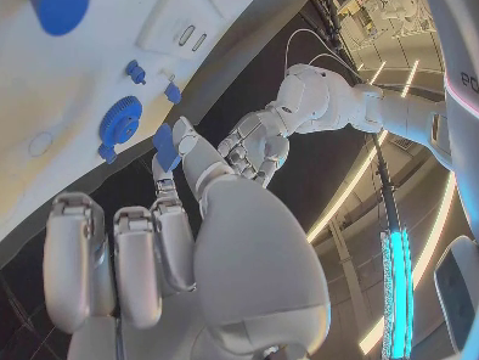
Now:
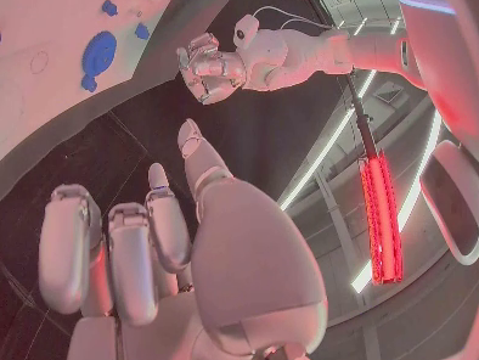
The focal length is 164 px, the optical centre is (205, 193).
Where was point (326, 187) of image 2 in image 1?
[339, 236]
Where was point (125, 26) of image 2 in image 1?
[154, 89]
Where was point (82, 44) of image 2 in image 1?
[98, 115]
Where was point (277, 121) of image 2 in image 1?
[298, 173]
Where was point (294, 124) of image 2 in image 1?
[314, 177]
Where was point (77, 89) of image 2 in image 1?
[93, 157]
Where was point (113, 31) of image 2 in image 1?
[139, 95]
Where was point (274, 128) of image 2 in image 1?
[293, 180]
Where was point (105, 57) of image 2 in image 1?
[128, 126]
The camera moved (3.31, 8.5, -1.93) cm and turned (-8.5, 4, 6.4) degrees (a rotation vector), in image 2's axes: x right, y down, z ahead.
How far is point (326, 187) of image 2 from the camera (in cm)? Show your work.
Match in image 1: (339, 236)
Lens distortion: too large to triangulate
Estimated depth ≈ 226.9 cm
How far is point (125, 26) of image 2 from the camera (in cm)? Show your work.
Match in image 1: (154, 89)
Lens distortion: too large to triangulate
Estimated depth ≈ 19.5 cm
